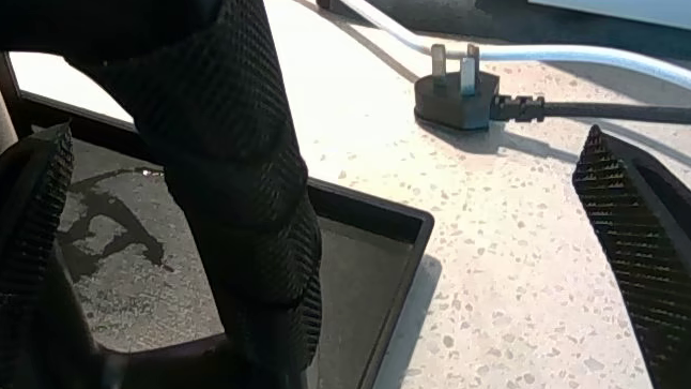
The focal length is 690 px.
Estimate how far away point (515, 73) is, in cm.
35.5
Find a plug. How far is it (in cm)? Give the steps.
Pixel: (457, 93)
Edges: (414, 87), (497, 87)
Size in the image = 497 - 414 = 83 px
Physical size ≈ 3.8 cm
Depth = focal length * physical size / size in the image = 690 * 3.8 / 83 = 31.6 cm
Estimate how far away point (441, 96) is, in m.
0.32
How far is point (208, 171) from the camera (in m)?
0.11
